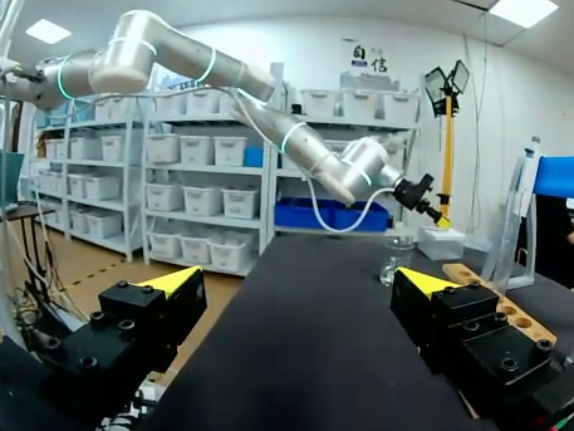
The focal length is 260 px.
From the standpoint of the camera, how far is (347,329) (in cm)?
34.9

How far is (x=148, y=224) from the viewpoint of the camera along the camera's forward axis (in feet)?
7.863

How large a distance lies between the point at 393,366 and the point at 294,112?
214.5cm

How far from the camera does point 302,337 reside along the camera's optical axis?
332 mm

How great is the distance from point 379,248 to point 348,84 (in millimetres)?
2046

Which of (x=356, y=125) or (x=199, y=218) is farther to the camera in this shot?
(x=199, y=218)

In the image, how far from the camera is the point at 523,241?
3.954 ft

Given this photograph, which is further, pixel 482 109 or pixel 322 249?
pixel 482 109

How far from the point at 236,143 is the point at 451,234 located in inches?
69.22

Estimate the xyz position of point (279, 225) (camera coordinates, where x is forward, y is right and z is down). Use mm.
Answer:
(1990, -57, 75)

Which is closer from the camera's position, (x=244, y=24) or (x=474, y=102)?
(x=474, y=102)

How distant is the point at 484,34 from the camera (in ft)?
5.947

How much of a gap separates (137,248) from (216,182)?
1090 millimetres

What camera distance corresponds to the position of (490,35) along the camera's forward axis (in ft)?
5.878

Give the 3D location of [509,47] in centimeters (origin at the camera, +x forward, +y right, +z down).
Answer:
(184.5, 270.9, -192.1)

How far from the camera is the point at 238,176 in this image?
8.143 feet

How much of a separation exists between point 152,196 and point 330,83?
6.451 ft

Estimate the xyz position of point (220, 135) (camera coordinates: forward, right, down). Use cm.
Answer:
(241.7, -65.0, -76.0)

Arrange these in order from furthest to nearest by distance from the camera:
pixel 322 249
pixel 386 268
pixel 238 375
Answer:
pixel 322 249 → pixel 386 268 → pixel 238 375

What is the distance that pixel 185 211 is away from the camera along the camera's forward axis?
2188mm

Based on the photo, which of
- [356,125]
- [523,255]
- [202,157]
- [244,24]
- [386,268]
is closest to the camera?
[386,268]

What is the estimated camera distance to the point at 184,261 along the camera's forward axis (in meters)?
2.192

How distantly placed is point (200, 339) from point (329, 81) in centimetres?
239.1
